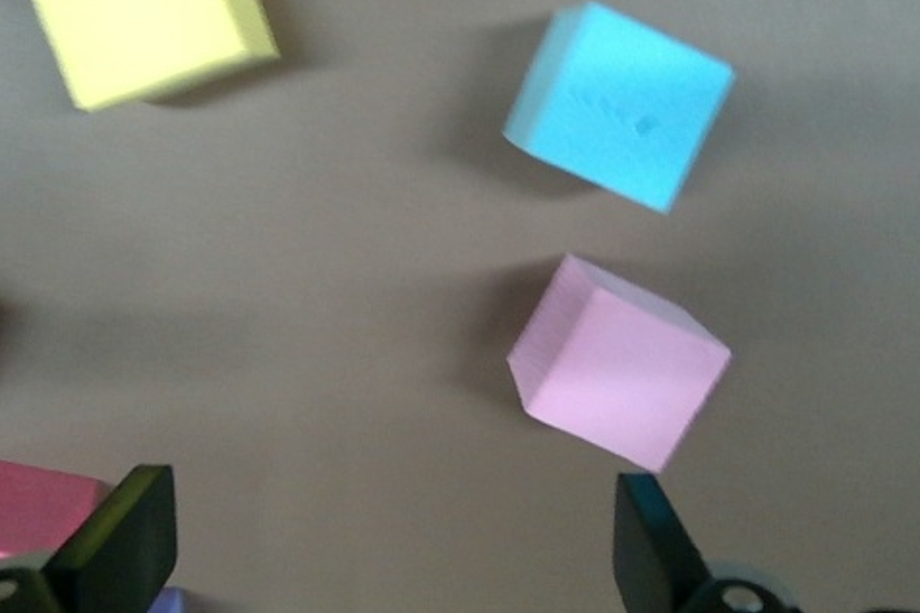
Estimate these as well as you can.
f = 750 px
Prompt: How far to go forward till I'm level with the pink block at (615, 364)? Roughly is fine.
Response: 5 inches from the fingertips.

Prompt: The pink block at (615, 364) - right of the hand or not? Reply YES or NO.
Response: YES.

